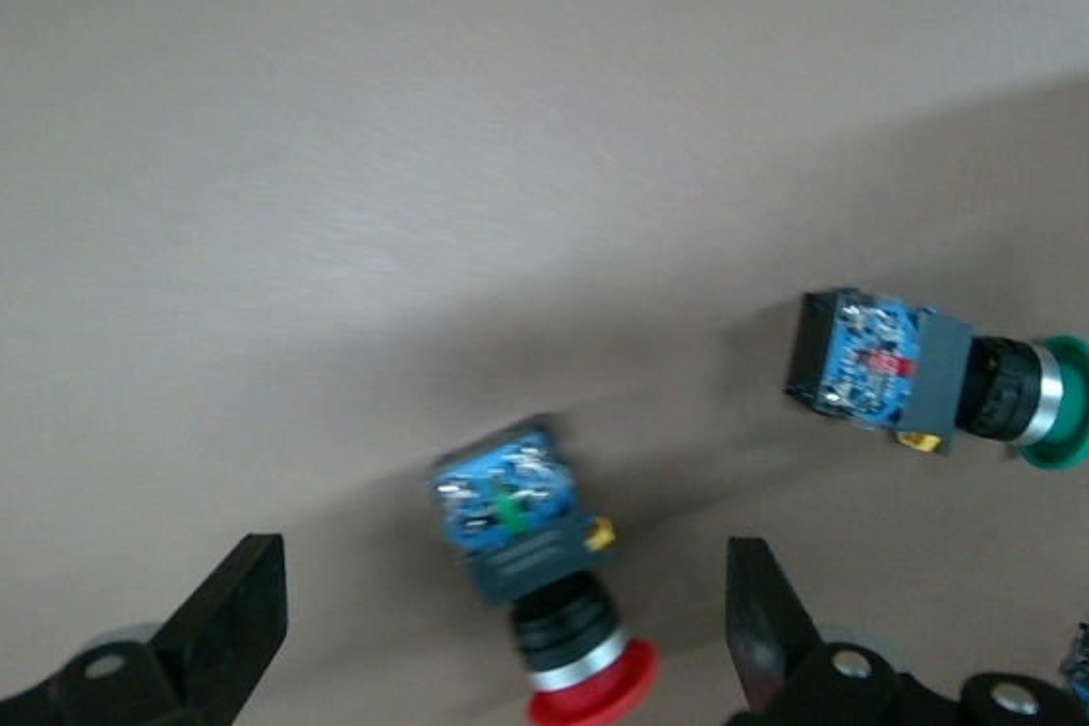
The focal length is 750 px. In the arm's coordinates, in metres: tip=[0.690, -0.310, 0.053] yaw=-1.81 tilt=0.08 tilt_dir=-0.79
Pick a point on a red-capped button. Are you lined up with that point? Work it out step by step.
Red-capped button: at (534, 566)
Going straight down, the gripper lands at: (511, 501)
Gap right in the image ≈ 0.006 m
Gap up in the image ≈ -0.017 m
Image right, in the arm's axes = (cos(yaw), sin(yaw)) = (cos(-1.81), sin(-1.81)) = (-0.237, -0.972)
Image up, in the arm's axes = (-sin(yaw), cos(yaw)) = (0.972, -0.237)
Move = gap right × image right + gap up × image up = 0.006 × (-0.237, -0.972) + (-0.017) × (0.972, -0.237) = (-0.018, -0.002) m
Target = tip + move = (0.690, -0.310) + (-0.018, -0.002) = (0.672, -0.312) m
Length of the move = √((-0.018)² + (-0.002)²) = 0.018 m
Lined up (within 0.02 m)? 0.018 < 0.02, so yes
